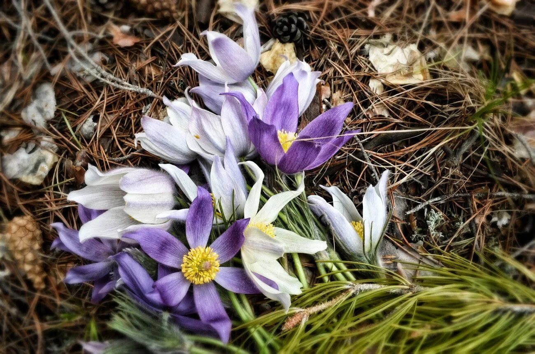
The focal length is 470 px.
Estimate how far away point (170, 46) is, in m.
0.255
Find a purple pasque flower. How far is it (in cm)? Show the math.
Location: (198, 262)
Edge pixels: (197, 188), (227, 341)
Apparent size = sqrt((227 - 197)^2 + (341 - 188)^2) = 156 px
Actual size ≈ 6.6 cm
Distance from the camera = focal length * actual size / apparent size = 470 * 6.6 / 156 = 19.9 cm
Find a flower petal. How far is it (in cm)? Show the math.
Location: (160, 246)
Edge pixels: (124, 234), (182, 257)
Apparent size = sqrt((182 - 124)^2 + (257 - 234)^2) = 62 px
Actual size ≈ 2.6 cm
Distance from the camera = focal length * actual size / apparent size = 470 * 2.6 / 62 = 19.7 cm
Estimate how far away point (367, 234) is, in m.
0.218
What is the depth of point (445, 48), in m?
0.266
